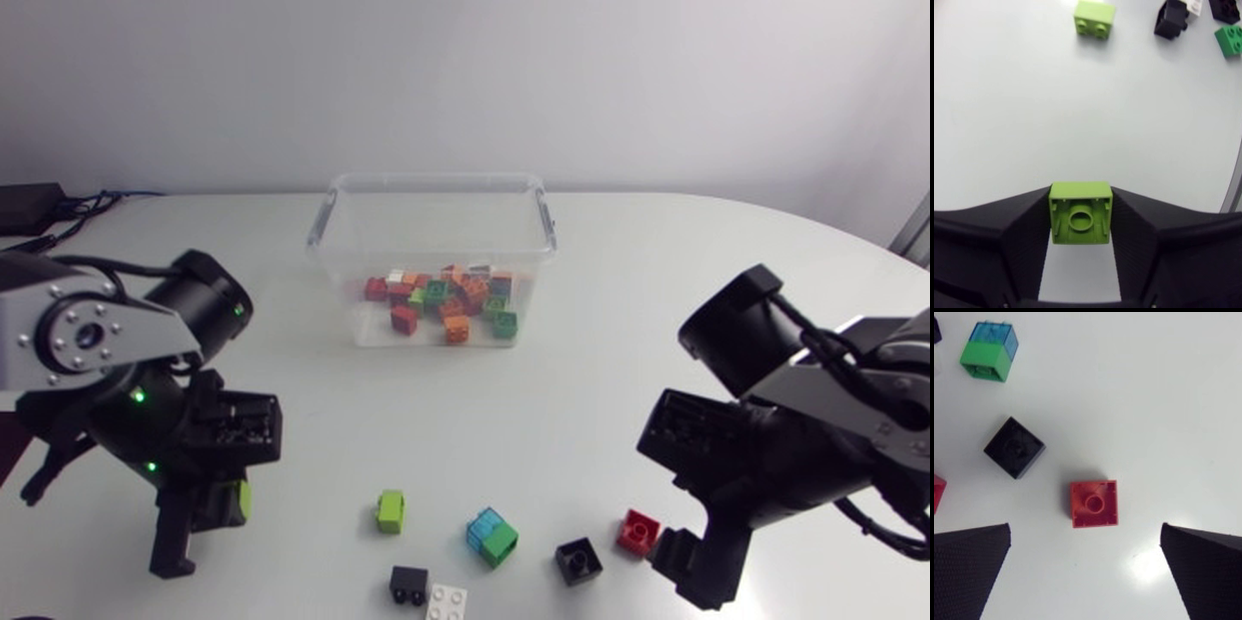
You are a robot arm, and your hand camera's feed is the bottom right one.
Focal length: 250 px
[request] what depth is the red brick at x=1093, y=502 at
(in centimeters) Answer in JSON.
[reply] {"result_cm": 17.2}
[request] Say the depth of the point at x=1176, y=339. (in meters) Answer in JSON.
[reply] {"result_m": 0.200}
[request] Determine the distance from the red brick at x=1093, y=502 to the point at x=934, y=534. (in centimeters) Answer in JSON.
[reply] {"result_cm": 12.0}
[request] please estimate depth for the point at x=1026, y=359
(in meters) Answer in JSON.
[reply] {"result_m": 0.189}
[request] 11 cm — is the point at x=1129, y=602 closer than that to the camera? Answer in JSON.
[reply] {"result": false}
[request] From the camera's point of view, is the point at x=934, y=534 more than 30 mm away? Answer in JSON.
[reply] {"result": true}
